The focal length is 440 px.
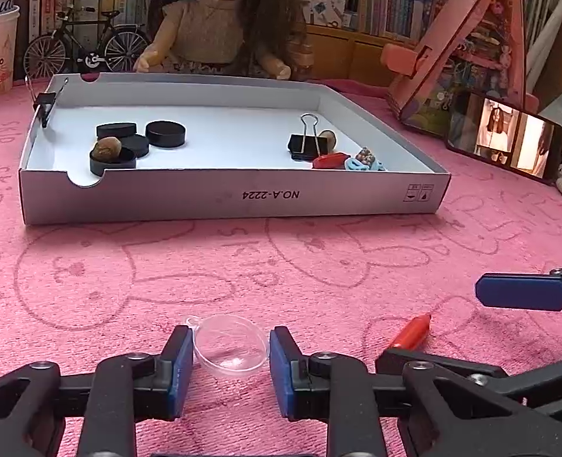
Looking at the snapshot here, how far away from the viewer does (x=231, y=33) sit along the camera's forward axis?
48.5 cm

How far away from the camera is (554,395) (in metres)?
0.11

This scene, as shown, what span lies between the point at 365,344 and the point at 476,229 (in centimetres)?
19.4

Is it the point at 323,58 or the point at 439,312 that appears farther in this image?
the point at 323,58

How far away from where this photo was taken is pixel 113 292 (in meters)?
0.20

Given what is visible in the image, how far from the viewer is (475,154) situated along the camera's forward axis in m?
0.51

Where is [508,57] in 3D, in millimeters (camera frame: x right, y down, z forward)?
(308, -224, 494)

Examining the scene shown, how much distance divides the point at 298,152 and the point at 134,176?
0.18 m

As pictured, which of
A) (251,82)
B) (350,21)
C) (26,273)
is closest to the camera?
(26,273)

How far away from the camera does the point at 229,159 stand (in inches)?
13.75

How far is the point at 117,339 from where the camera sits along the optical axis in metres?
0.17

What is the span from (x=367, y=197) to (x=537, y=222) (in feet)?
0.70

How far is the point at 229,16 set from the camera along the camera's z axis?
1.557 ft

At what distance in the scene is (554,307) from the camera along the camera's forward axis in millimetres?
204

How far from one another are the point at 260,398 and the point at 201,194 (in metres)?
0.13

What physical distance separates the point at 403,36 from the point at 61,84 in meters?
0.60

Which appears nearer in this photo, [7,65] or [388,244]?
[388,244]

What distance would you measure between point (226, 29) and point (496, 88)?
363 millimetres

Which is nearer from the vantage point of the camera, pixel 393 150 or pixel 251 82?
pixel 393 150

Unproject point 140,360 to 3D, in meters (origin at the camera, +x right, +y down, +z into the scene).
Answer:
(-0.034, 0.033, 0.100)

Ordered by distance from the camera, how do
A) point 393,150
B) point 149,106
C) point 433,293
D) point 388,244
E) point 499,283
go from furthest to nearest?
point 149,106 > point 393,150 > point 388,244 > point 433,293 > point 499,283

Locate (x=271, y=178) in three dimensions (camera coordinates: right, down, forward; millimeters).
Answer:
(-6, -31, 266)

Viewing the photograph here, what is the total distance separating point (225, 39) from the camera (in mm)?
487
